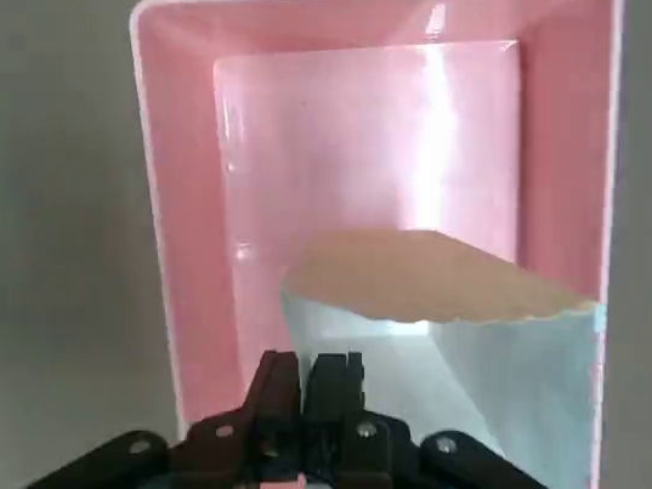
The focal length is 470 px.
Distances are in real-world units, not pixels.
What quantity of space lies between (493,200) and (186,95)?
0.219 m

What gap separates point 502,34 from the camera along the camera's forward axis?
0.302 meters

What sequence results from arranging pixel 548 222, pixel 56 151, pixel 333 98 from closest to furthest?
pixel 548 222, pixel 333 98, pixel 56 151

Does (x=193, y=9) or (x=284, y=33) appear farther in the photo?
(x=284, y=33)

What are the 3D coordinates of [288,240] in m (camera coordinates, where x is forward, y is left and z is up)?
(0.350, 0.028, 0.003)

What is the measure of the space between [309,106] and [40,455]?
0.363m

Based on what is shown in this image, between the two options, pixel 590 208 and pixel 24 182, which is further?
pixel 24 182

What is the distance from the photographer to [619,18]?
0.217 meters

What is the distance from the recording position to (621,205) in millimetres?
329

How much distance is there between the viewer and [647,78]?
311 millimetres

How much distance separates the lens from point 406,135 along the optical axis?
1.079ft

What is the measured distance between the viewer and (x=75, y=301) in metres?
0.372

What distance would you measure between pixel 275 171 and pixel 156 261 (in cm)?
11.5

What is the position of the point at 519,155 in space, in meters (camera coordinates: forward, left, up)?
(0.327, -0.137, 0.063)

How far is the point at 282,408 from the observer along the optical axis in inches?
4.50

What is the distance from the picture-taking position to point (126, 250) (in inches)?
14.21

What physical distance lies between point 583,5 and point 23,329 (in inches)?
17.49

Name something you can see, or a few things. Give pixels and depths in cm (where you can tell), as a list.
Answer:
- tray floor [362, 118]: 32.9 cm
- carton [471, 337]
